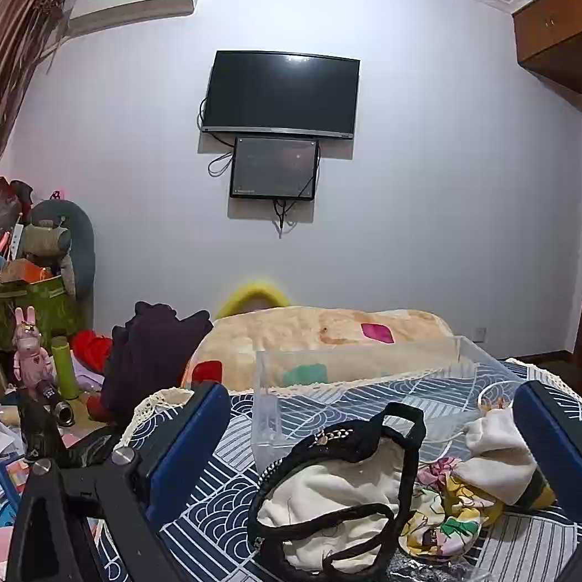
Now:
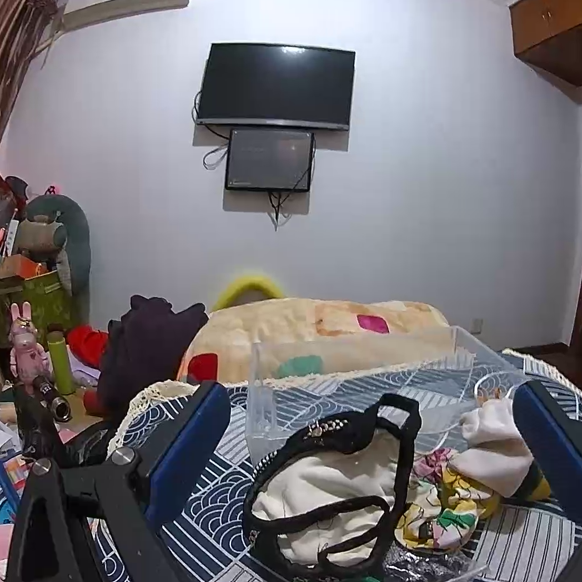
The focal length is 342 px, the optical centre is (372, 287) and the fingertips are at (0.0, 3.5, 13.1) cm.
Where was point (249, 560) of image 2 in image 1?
[253, 566]
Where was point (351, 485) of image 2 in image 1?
[355, 494]
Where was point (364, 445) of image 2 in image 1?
[369, 453]
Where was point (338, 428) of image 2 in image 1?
[343, 437]
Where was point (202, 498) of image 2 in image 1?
[207, 505]
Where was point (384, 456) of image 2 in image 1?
[389, 465]
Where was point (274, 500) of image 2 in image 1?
[279, 507]
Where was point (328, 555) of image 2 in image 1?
[333, 562]
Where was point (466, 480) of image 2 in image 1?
[469, 488]
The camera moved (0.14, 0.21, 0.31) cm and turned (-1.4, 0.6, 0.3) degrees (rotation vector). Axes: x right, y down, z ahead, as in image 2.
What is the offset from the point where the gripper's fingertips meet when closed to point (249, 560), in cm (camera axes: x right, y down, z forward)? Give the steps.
Same point in image 1: (253, 566)
Lens distortion: too large to triangulate
Estimated depth ≈ 17.4 cm
Right of the camera ≈ -8.9 cm
Down from the camera ≈ 19.6 cm
From the fingertips = (right, down, depth) - fingertips = (-8.9, 19.6, 17.4) - (0.0, 3.5, 13.1) = (-8.9, 16.1, 4.3) cm
Between the fingers? no
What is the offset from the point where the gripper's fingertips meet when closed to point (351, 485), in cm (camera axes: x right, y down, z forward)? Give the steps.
Same point in image 1: (355, 494)
Lens distortion: too large to triangulate
Estimated depth ≈ 18.8 cm
Right of the camera ≈ -1.3 cm
Down from the camera ≈ 12.5 cm
From the fingertips = (right, down, depth) - fingertips = (-1.3, 12.5, 18.8) - (0.0, 3.5, 13.1) = (-1.3, 9.0, 5.7) cm
Between the fingers? no
